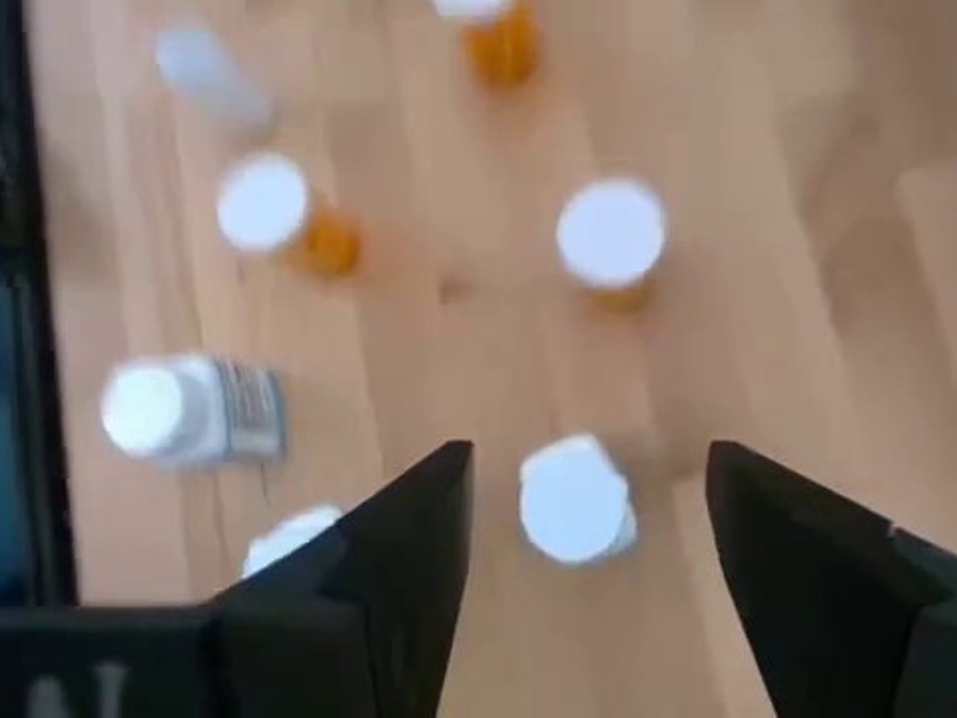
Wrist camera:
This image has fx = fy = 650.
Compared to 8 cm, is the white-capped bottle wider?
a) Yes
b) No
b

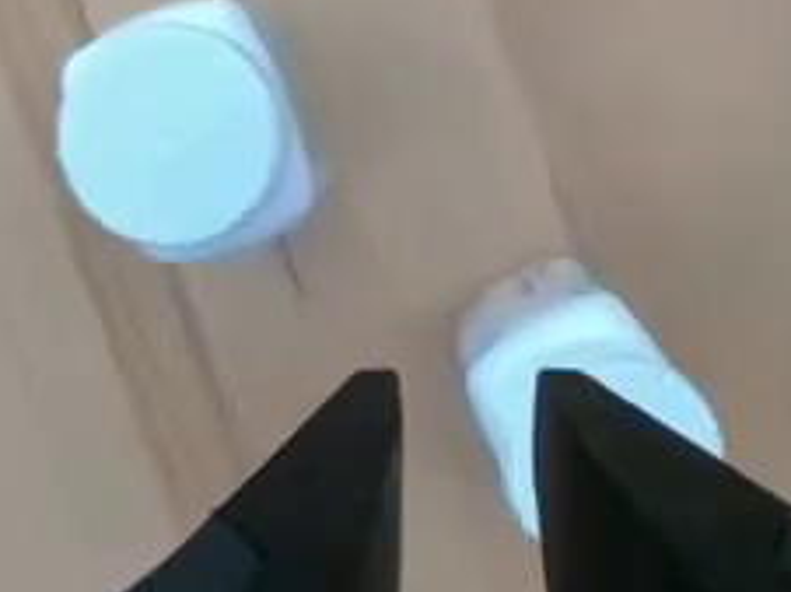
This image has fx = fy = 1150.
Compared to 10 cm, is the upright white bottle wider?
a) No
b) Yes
a

